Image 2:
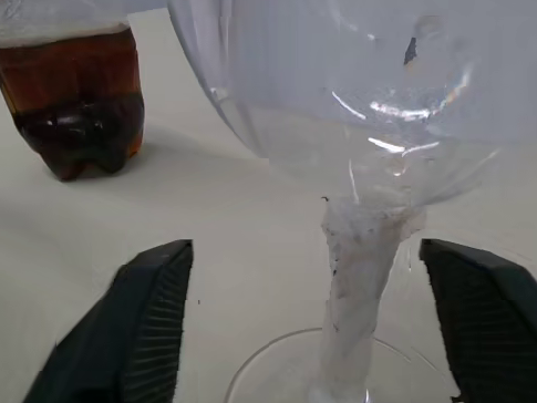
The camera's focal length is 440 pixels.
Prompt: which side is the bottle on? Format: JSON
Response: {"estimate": "left"}

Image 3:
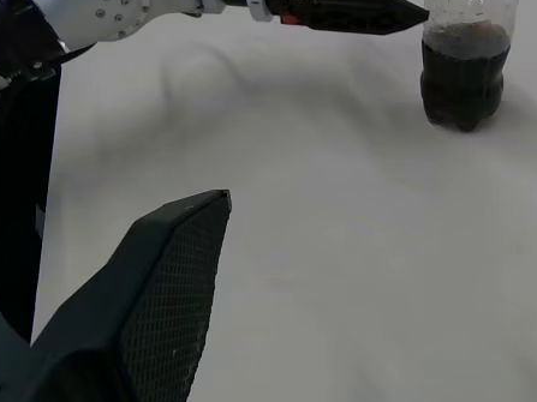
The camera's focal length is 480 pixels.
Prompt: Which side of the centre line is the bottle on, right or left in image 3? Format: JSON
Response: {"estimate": "right"}

